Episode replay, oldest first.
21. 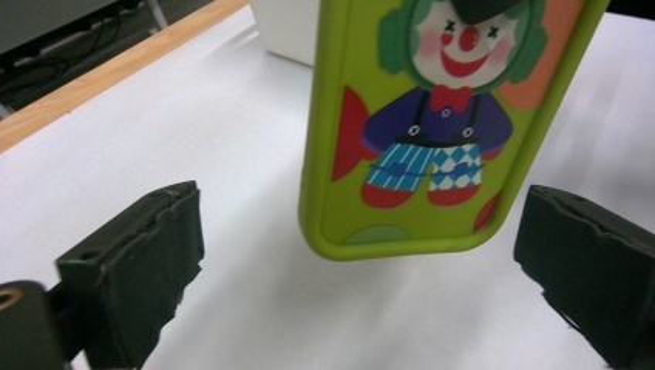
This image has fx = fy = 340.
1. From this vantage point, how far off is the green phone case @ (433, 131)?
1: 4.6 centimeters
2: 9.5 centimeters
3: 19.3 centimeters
2
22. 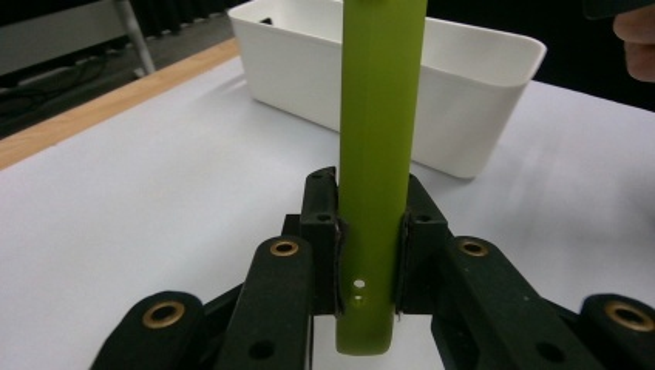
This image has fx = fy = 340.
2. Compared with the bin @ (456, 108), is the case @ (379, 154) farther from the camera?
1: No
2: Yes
1
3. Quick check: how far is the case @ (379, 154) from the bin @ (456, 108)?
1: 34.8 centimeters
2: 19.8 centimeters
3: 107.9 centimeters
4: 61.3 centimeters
2
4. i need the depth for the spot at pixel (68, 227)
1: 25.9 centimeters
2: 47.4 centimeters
1
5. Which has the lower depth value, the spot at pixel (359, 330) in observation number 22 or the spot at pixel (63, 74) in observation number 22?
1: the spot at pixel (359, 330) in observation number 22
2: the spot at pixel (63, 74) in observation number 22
1
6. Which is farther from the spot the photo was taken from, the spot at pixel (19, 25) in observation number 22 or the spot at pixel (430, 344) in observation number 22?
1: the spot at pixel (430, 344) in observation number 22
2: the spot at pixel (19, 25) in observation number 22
2
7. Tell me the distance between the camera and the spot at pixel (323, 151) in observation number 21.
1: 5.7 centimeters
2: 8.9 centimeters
2
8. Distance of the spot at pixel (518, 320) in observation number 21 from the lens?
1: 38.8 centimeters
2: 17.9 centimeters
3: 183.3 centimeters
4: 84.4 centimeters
2
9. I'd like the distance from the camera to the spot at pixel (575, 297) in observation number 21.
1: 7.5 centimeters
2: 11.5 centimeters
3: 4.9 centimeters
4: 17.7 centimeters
1
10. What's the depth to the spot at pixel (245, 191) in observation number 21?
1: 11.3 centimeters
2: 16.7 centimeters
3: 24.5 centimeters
3
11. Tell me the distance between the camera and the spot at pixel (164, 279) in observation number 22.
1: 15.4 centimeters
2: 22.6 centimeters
2
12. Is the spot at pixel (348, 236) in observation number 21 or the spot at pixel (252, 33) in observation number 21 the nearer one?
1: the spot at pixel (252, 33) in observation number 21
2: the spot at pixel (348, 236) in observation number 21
2
